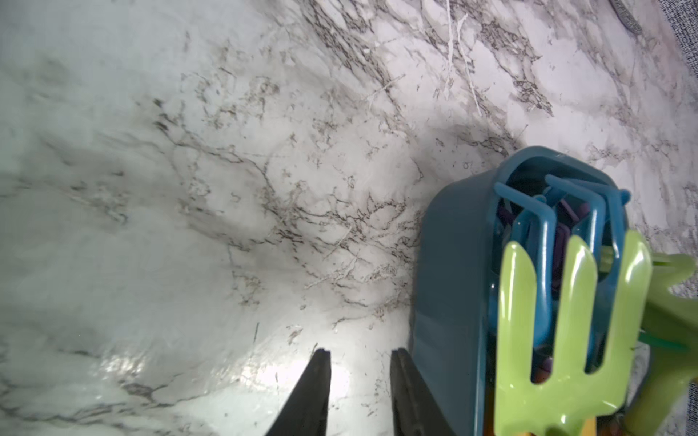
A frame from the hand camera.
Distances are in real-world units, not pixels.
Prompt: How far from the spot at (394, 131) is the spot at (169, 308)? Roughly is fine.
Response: 16 cm

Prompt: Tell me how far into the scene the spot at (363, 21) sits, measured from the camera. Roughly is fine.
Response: 16 cm

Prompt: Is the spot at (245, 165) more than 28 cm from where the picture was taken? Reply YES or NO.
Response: NO

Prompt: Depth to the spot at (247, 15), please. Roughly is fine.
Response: 13 cm

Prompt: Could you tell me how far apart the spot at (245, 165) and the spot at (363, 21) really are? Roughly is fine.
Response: 12 cm

